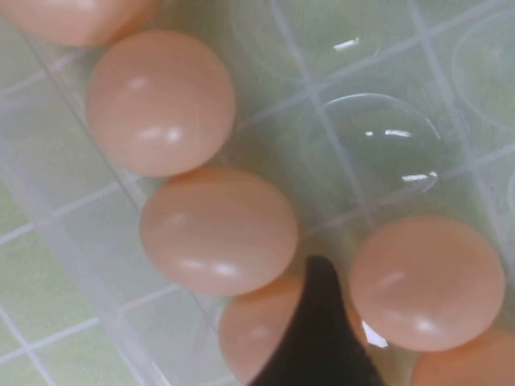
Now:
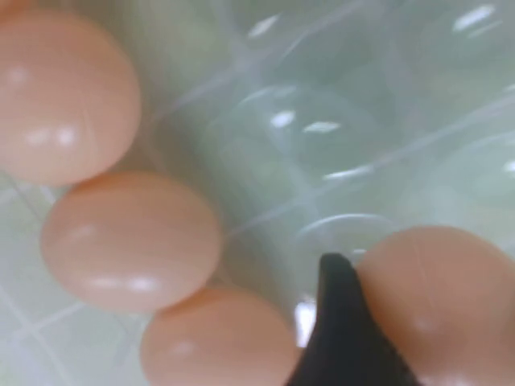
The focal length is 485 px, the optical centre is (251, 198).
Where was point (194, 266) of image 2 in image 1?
[273, 256]
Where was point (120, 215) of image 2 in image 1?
[212, 206]
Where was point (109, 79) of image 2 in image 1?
[215, 85]
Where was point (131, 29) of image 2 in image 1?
[225, 39]
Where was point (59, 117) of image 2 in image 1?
[170, 118]
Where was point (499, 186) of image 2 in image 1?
out of view
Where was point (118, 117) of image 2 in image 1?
[218, 119]
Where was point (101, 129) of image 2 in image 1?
[203, 129]
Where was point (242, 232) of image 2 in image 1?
[312, 229]
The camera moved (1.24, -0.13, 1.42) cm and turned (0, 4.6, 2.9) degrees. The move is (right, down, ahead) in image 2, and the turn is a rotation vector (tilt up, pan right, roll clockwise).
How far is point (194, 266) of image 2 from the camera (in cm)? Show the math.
In image 1: (273, 256)
Lens distortion: small
With the camera's turn undone = (273, 256) rotated by (0, -4.6, -2.9) degrees = (237, 256)
Disparity in x = 237 - 194 = 43 px
Pixels from centre = 237 - 251 = -14 px
Depth = (focal length × move right - pixels from centre × move ahead) / disparity = (485 × 1.24 - (-14) × 1.42) / 43 = (601.4 - (-19.88)) / 43 = 621.28 / 43 = 14.4 cm
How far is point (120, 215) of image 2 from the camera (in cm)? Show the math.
In image 1: (212, 206)
Lens distortion: small
With the camera's turn undone = (212, 206) rotated by (0, -4.6, -2.9) degrees = (173, 209)
Disparity in x = 173 - 120 = 53 px
Pixels from centre = 173 - 251 = -78 px
Depth = (focal length × move right - pixels from centre × move ahead) / disparity = (485 × 1.24 - (-78) × 1.42) / 53 = (601.4 - (-110.76)) / 53 = 712.16 / 53 = 13.4 cm
